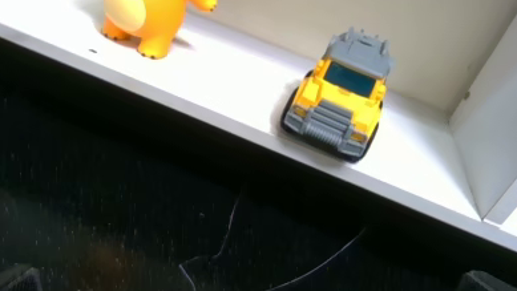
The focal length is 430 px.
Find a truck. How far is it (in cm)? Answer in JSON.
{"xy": [340, 96], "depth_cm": 27.9}
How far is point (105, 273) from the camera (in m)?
0.29
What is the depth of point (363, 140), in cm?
27.9
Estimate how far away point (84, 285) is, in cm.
27.4
